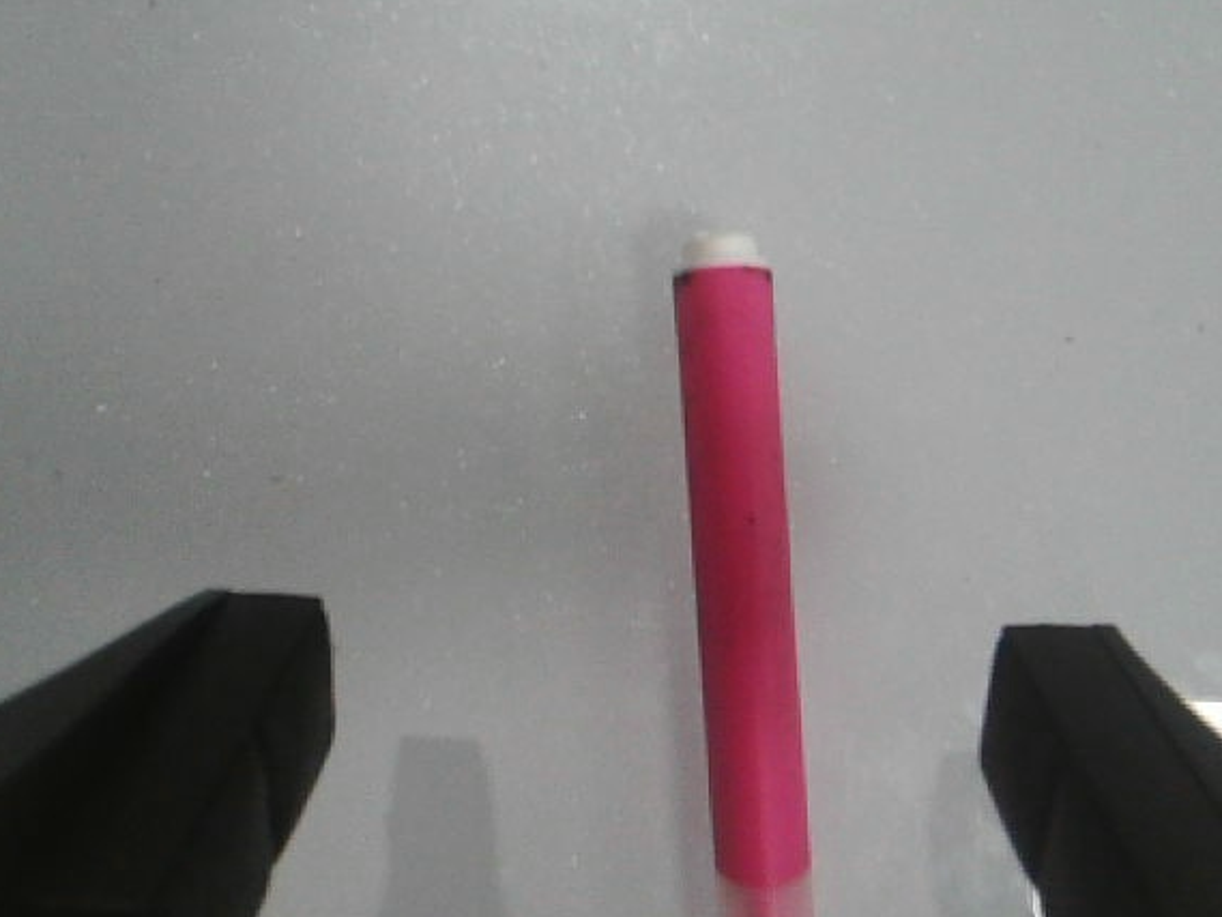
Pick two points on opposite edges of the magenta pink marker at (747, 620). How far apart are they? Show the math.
Real size ~ 1.5 cm
Endpoints: (699, 624), (793, 618)
Size in pixels = sqrt((793 - 699)**2 + (624 - 618)**2) = 94 px
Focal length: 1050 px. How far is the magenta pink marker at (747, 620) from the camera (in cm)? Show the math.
Distance from the camera = focal length * real size / size in pixels = 1050 * 1.5 / 94 = 16.8 cm
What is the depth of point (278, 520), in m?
0.174
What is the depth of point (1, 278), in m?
0.175
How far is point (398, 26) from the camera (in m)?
0.174
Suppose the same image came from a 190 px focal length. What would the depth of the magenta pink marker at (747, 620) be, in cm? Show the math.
Distance from the camera = focal length * real size / size in pixels = 190 * 1.5 / 94 = 3.0 cm
